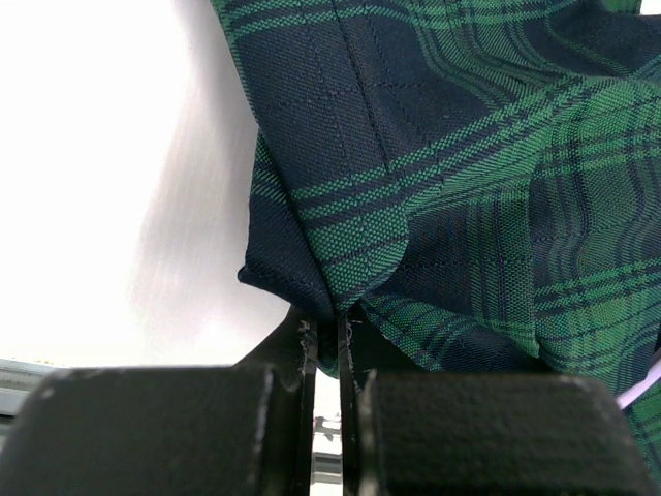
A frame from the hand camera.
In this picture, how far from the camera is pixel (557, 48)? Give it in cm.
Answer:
Its depth is about 19.7cm.
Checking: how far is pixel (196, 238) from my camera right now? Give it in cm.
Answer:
The depth is 18.2cm.
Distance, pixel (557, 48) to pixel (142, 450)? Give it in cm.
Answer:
Best guess: 23.7cm.
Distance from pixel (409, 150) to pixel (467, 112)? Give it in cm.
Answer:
About 3.3cm, straight-line.
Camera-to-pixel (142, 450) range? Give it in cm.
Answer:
The depth is 3.1cm.
